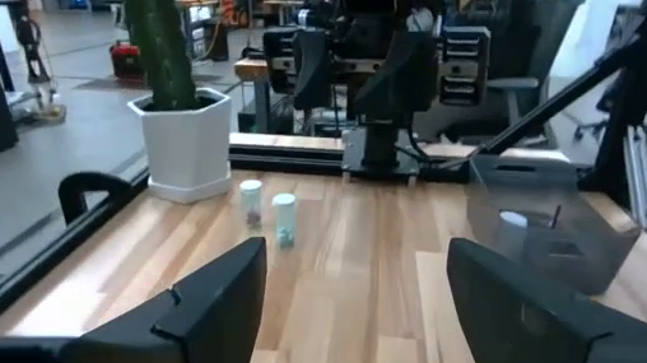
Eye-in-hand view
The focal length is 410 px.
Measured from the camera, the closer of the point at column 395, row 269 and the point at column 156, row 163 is the point at column 395, row 269.
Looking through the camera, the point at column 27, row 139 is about 10.8 ft away.
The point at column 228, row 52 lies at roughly 16.5 ft from the camera.
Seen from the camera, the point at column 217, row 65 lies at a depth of 16.2 ft.
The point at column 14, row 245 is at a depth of 6.5 ft.
